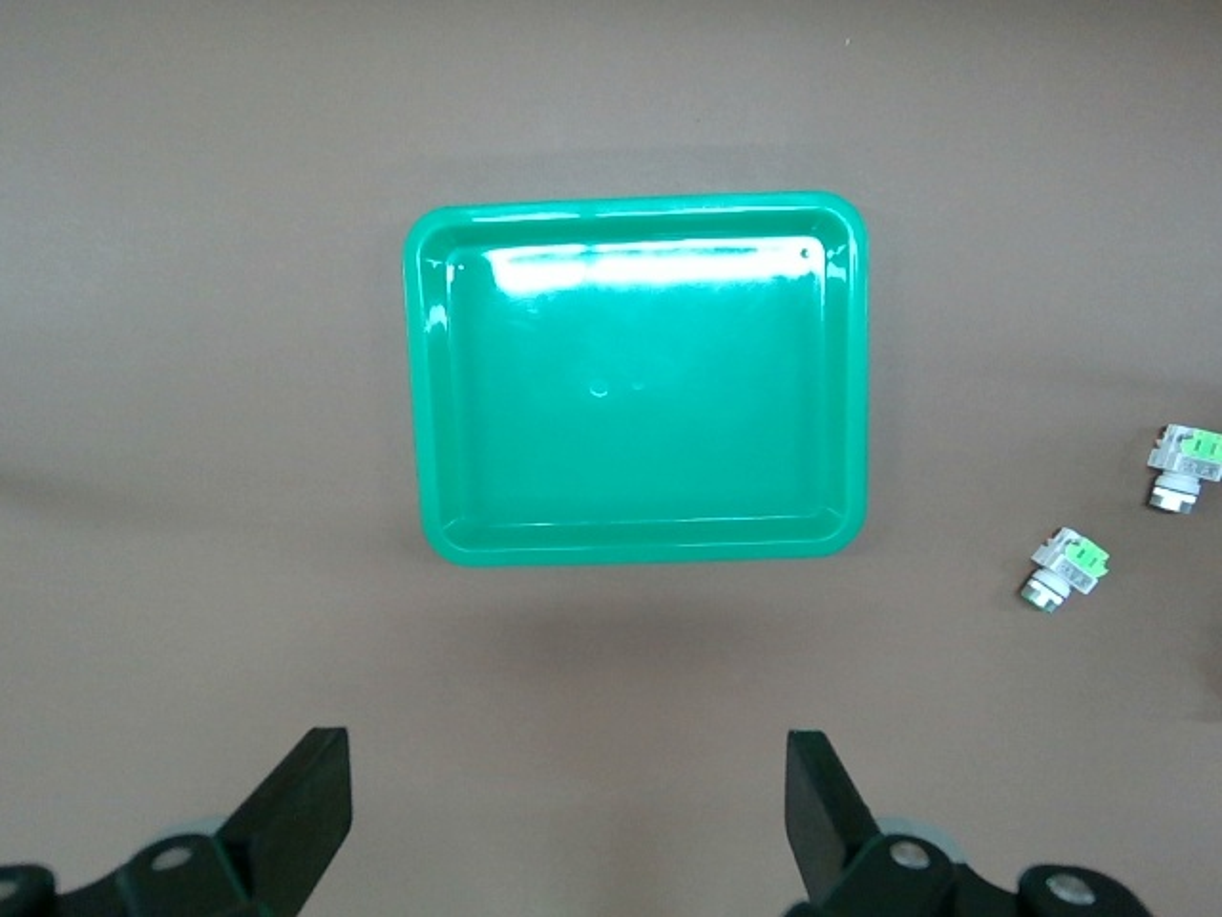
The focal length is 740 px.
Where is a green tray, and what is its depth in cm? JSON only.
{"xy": [638, 371], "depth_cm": 56.6}
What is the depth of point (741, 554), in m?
0.558
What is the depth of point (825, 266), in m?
0.551
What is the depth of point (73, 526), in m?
0.595
